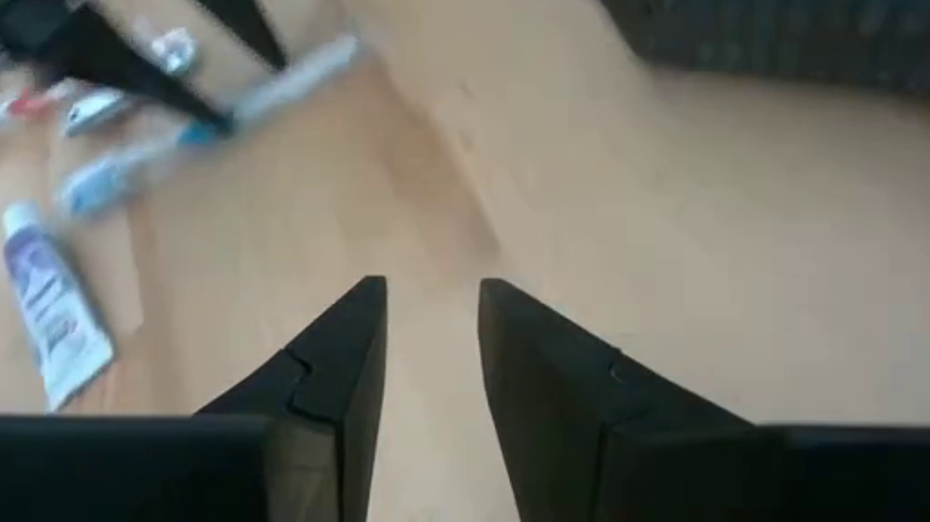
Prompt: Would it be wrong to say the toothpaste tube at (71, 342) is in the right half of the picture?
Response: yes

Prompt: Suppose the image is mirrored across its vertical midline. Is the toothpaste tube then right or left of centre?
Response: right

